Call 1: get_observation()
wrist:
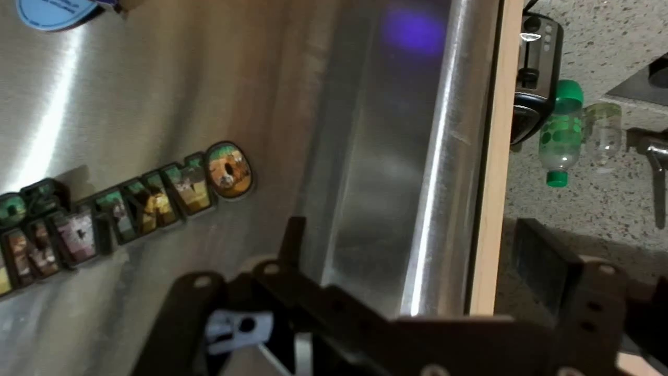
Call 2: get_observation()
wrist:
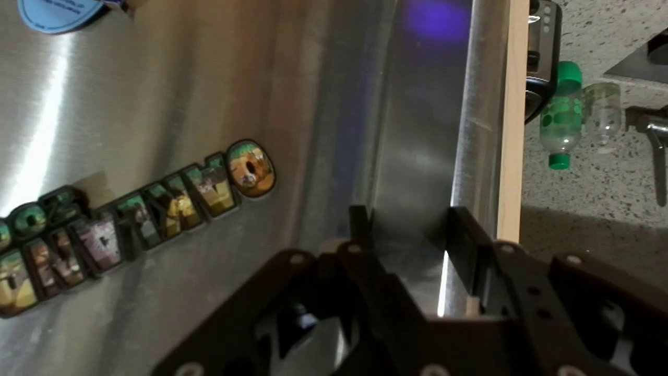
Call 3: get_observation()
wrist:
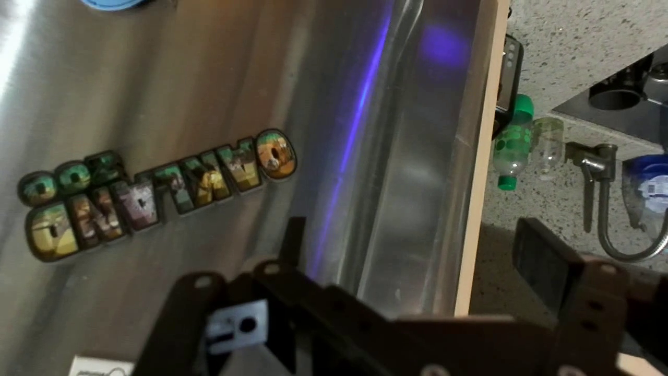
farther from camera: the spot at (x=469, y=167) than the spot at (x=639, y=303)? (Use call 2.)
Yep.

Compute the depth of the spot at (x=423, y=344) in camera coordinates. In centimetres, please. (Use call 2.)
7.6

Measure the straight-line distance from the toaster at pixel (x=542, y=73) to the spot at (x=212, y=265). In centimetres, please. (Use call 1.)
75.8

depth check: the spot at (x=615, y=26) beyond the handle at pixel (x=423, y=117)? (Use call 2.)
Yep.

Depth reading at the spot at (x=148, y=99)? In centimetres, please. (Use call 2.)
21.9

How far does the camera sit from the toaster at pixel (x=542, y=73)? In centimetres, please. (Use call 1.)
74.2

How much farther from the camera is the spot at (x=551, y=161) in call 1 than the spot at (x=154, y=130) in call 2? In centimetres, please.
71.4

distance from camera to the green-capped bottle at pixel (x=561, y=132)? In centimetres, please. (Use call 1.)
92.0

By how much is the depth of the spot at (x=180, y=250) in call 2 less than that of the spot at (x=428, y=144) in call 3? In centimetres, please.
7.9

